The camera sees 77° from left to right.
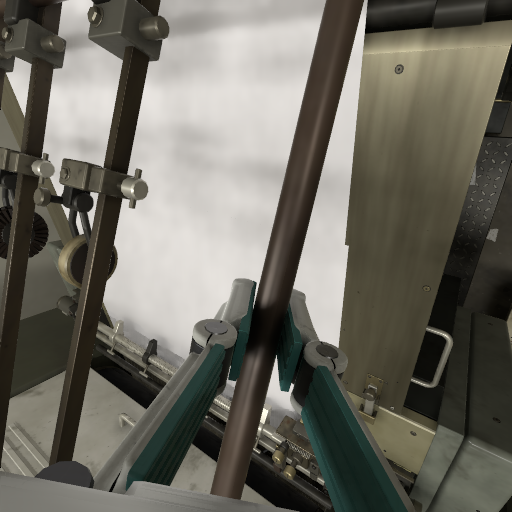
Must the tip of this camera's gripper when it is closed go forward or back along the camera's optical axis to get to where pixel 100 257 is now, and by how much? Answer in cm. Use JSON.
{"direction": "forward", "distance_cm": 7.4}

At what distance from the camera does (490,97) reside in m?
0.252

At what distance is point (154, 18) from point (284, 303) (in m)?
0.203

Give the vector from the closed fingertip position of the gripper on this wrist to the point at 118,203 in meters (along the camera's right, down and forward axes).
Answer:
(-0.109, -0.072, 0.075)

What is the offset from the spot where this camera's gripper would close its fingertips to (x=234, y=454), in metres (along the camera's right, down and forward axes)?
(-0.015, 0.065, -0.013)

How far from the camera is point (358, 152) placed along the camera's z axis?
1.081 ft

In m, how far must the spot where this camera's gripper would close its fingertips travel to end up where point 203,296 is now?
0.474

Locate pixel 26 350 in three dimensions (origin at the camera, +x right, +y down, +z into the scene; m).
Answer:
(-0.709, 0.292, 0.992)

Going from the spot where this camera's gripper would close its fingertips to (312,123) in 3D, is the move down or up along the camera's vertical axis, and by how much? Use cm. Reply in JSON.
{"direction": "up", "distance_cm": 9.0}

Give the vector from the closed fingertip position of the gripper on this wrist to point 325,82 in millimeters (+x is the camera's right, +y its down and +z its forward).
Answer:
(25, -106, -32)

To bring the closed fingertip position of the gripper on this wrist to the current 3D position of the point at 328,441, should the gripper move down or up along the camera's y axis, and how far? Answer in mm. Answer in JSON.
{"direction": "down", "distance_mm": 26}

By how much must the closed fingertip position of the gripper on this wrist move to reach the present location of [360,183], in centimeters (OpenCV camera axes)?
(10.7, -11.0, 17.5)

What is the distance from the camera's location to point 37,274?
1874mm

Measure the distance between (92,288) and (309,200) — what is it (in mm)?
186

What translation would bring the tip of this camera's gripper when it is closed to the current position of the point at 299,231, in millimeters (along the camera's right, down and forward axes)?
(15, -43, -24)

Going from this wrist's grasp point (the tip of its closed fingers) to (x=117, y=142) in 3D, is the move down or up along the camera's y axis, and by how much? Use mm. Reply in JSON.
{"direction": "up", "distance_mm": 113}

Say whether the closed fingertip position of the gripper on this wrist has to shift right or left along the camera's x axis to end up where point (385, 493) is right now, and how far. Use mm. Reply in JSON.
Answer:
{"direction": "right", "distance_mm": 25}

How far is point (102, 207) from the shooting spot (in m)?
0.235

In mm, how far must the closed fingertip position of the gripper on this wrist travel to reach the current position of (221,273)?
396

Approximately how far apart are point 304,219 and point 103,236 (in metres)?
0.166
